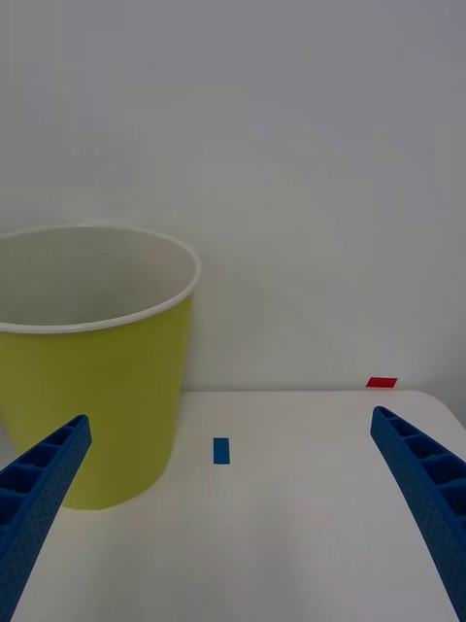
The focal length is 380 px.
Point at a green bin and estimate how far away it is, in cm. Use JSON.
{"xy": [97, 389], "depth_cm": 28.1}
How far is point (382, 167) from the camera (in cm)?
40.7
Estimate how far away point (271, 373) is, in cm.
53.8
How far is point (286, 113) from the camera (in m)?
0.371
